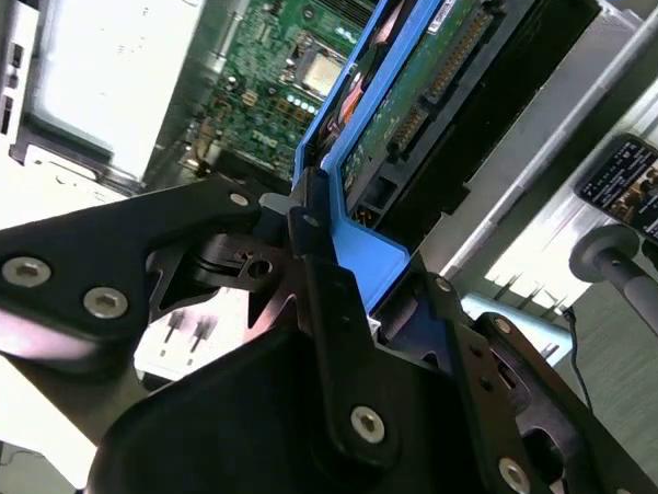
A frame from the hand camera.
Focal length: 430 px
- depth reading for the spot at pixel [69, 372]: 2.6 inches
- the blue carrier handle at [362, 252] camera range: 5.2 inches
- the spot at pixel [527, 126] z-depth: 13.8 inches
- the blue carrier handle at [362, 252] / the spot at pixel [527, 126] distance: 11.2 inches
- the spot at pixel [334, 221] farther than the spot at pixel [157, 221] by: 1.7 inches
